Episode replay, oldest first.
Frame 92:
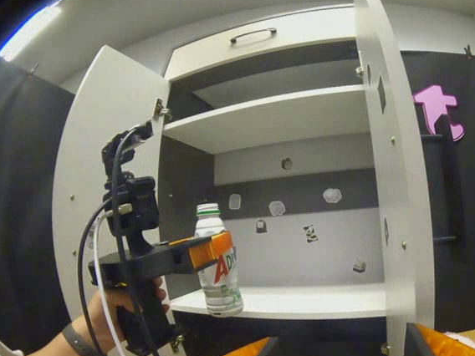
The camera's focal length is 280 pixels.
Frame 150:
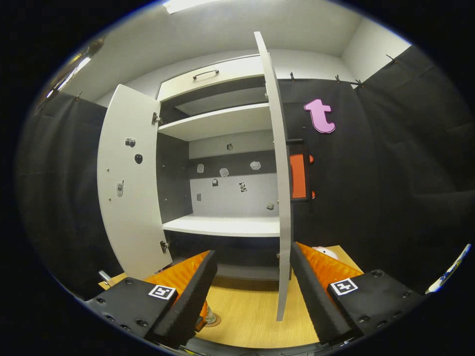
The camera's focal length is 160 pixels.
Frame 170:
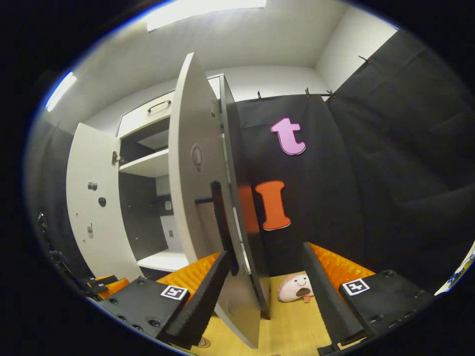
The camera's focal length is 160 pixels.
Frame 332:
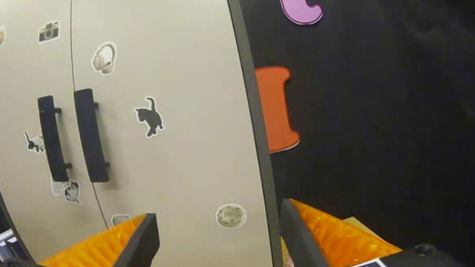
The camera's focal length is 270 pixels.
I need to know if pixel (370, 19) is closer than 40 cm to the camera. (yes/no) no
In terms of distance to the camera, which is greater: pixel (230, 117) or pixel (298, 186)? pixel (298, 186)
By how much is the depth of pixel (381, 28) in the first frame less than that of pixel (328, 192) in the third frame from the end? 63.9 cm
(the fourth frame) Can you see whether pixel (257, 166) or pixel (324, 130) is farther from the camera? pixel (324, 130)
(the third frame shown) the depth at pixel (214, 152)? 36.2 cm
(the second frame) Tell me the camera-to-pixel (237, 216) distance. 75.3 cm
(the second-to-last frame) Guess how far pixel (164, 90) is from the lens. 153.3 cm
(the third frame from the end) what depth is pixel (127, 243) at 39.3 cm
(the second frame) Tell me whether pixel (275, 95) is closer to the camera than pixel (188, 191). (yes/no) yes
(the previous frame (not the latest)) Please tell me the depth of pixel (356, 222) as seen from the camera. 70.9 cm
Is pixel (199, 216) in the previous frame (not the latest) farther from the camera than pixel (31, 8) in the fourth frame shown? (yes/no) no
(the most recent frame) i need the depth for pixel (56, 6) 30.1 cm
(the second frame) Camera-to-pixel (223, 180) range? 83.6 cm
